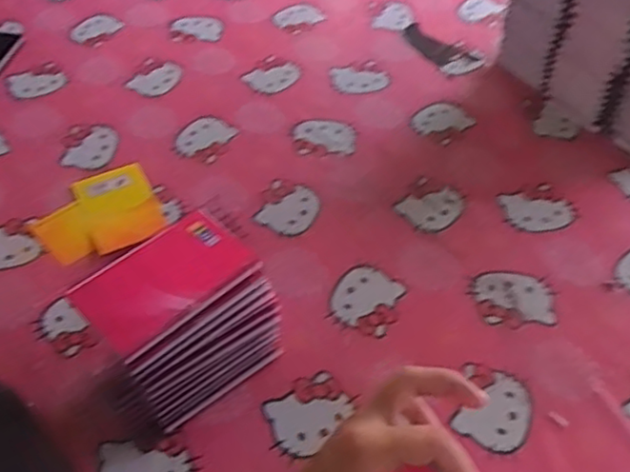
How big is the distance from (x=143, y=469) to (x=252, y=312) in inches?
6.67

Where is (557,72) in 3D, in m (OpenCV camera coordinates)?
(0.321, -0.217, 0.875)

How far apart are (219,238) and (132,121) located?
40.1 cm

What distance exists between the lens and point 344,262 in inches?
28.38

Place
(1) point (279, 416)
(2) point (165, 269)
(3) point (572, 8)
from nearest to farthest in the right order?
1. (2) point (165, 269)
2. (1) point (279, 416)
3. (3) point (572, 8)

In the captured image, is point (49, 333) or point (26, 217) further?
point (26, 217)

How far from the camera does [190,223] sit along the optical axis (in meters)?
0.558

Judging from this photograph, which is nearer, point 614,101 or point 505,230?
point 505,230

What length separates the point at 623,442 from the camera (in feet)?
1.930

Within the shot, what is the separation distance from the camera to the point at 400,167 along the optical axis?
815 millimetres

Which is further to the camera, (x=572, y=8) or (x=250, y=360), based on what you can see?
(x=572, y=8)

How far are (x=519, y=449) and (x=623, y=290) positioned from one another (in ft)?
0.744

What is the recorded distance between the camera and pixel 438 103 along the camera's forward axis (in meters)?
0.896

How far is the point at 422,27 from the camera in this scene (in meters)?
1.026

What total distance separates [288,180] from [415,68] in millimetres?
288

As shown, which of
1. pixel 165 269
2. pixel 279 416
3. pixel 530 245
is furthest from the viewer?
pixel 530 245

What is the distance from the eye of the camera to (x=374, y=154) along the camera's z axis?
0.840 m

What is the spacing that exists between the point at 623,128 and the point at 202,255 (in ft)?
1.936

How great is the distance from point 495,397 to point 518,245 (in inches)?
7.65

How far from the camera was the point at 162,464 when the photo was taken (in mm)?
573

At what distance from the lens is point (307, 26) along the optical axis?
1.029 m

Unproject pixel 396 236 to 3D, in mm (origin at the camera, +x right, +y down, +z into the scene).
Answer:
(92, 1, 751)

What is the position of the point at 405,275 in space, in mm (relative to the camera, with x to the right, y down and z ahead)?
(97, 43, 709)
